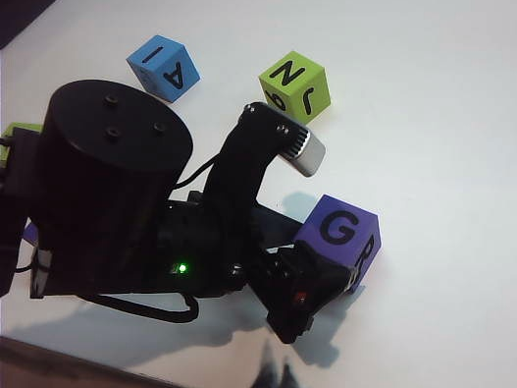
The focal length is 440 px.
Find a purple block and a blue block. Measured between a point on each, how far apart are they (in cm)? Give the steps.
Purple block: pixel (340, 230), depth ≈ 35.1 cm
Blue block: pixel (162, 65), depth ≈ 51.2 cm
Offset in the image plane ≈ 26.5 cm
Depth offset = 51.2 − 35.1 = 16.1 cm
Straight-line distance = √(offset in the image plane² + depth offset²) = √(26.5² + 16.1²) = 31.0 cm
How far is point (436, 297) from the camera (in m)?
0.360
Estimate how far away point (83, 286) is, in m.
0.228
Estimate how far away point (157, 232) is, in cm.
24.8
